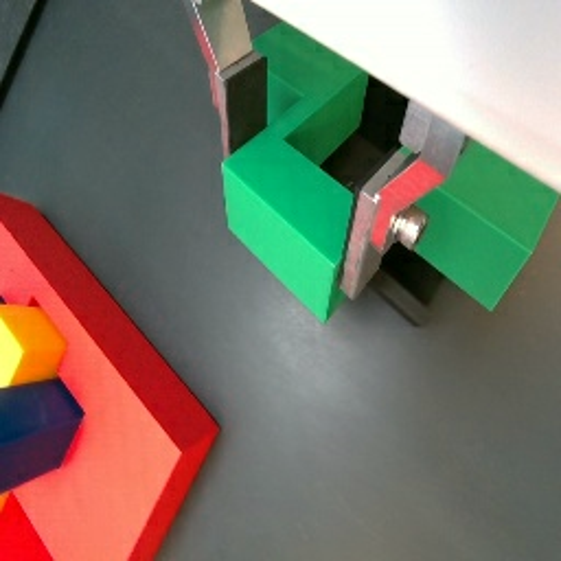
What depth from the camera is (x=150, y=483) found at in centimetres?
19.8

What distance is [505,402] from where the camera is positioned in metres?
0.196

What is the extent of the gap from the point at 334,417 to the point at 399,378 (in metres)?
0.046

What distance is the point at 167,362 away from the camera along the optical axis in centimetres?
26.0

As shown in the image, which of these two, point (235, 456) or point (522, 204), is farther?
point (235, 456)

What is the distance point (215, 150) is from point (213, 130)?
1.2 cm

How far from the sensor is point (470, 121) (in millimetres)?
65

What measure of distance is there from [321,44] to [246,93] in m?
0.089

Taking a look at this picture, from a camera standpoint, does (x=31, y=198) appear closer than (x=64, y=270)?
No

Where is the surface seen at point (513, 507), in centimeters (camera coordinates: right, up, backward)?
(13.5, -9.5, -19.2)

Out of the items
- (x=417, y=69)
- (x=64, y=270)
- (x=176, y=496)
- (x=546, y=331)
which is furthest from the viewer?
(x=64, y=270)

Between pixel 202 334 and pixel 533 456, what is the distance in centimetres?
21.3

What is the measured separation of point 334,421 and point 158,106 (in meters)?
0.228

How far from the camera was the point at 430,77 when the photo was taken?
2.62 inches

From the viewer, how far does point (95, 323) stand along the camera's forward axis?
0.232 metres

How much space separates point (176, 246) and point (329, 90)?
0.142 m

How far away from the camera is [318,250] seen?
140 mm

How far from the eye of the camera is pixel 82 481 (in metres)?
0.212

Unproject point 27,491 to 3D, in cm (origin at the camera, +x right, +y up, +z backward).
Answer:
(-16.2, -10.3, -22.4)

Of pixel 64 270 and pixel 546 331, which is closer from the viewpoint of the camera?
pixel 546 331

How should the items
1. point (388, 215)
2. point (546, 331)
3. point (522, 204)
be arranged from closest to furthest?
point (388, 215), point (522, 204), point (546, 331)

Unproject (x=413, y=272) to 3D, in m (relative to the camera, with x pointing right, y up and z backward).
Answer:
(0.087, 0.005, -0.214)

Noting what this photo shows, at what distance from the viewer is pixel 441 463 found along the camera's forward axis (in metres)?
0.204
